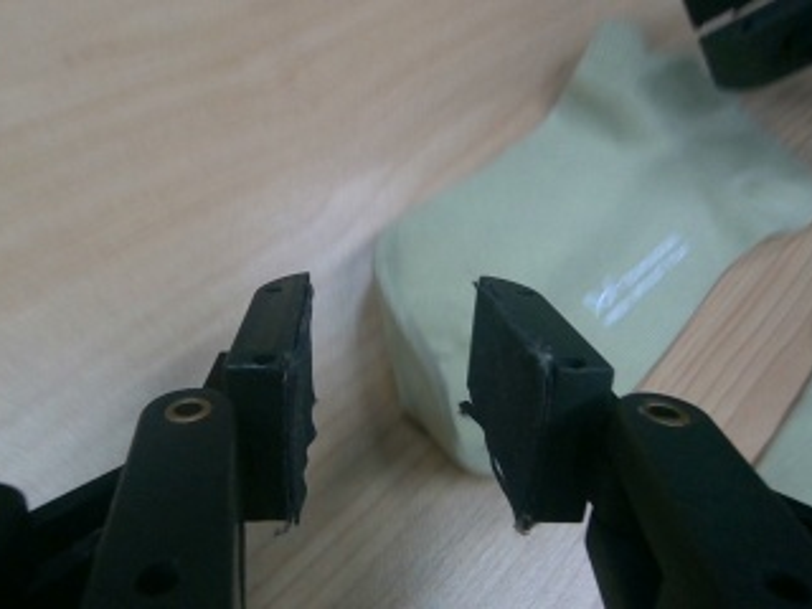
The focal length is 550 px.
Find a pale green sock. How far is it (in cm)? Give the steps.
Position in the image: (612, 211)
Opposite edges: (489, 166), (663, 351)
Span in pixels = sqrt((663 - 489)^2 + (351 - 166)^2) = 254 px
Real span ≈ 7.7 cm
Depth = focal length * real span / span in pixels = 550 * 7.7 / 254 = 16.7 cm
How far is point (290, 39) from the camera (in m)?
0.199
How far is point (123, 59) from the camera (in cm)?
18.3
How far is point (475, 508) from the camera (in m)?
0.128
